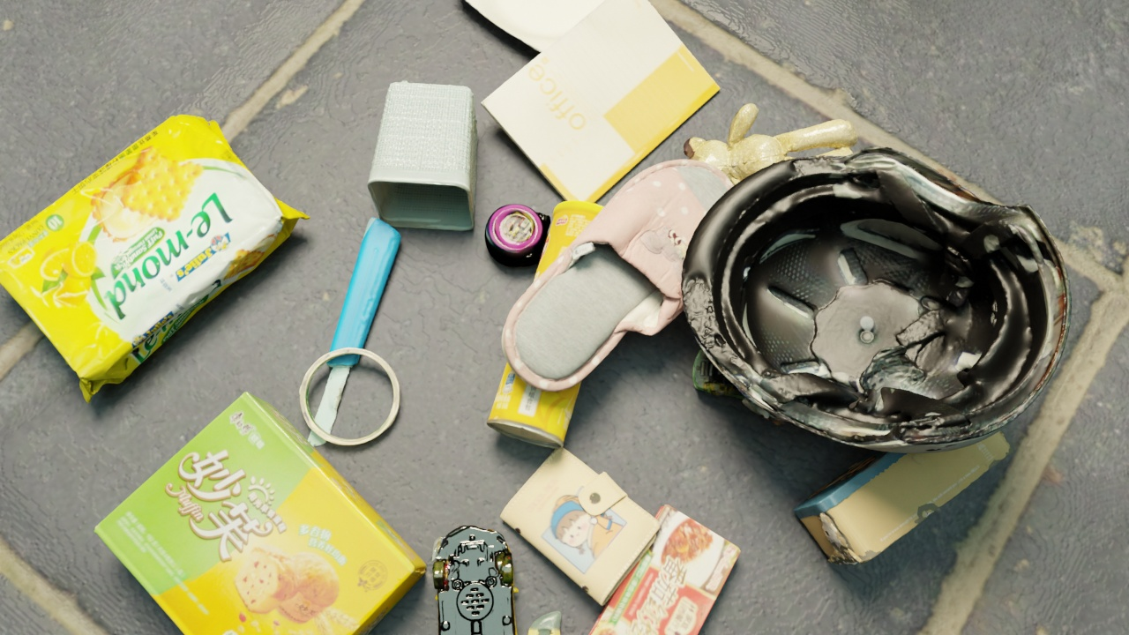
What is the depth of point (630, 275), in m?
0.657
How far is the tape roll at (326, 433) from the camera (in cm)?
71.4
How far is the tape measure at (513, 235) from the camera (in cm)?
76.0
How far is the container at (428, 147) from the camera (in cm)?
75.6
